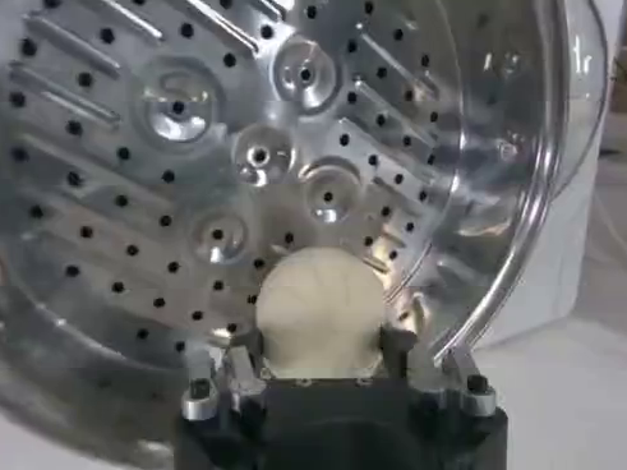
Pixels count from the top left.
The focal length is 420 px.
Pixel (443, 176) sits 11 inches from the camera.
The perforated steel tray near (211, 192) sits 9 inches from the camera.
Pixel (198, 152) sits 9 inches from the camera.
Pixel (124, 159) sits 8 inches from the camera.
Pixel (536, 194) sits 9 inches from the camera.
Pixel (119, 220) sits 9 inches from the camera.
